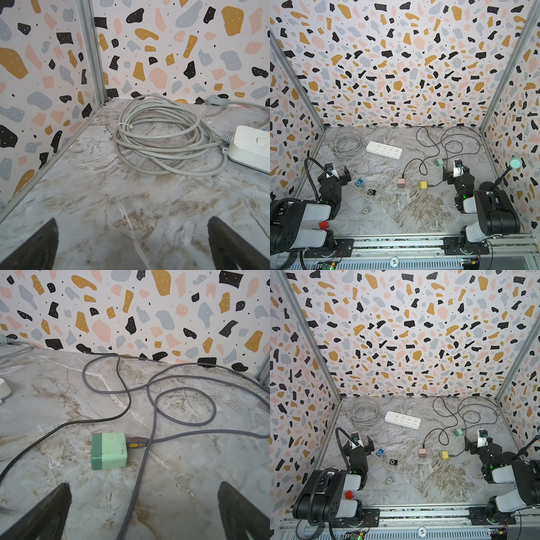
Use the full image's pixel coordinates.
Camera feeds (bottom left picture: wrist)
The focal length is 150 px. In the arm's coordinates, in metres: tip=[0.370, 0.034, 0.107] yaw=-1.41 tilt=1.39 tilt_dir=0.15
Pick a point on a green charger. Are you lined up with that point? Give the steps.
Green charger: pixel (109, 451)
Where the gripper would land if lowered straight down: (138, 538)
Offset right in the picture ≈ -0.042 m
Offset up in the picture ≈ 0.073 m
Picture right, in the arm's axes = (cos(yaw), sin(yaw)) = (cos(-1.41), sin(-1.41)) = (0.160, -0.987)
Picture up, in the arm's axes = (-sin(yaw), cos(yaw)) = (0.987, 0.160)
Move = offset right × picture right + offset up × picture up = -0.042 × (0.160, -0.987) + 0.073 × (0.987, 0.160) = (0.065, 0.053) m
New position = tip + move = (0.370, 0.034) + (0.065, 0.053) = (0.435, 0.087) m
Length of the move = √(0.065² + 0.053²) = 0.084 m
Lined up (within 0.02 m)? 0.084 ≥ 0.02, so no
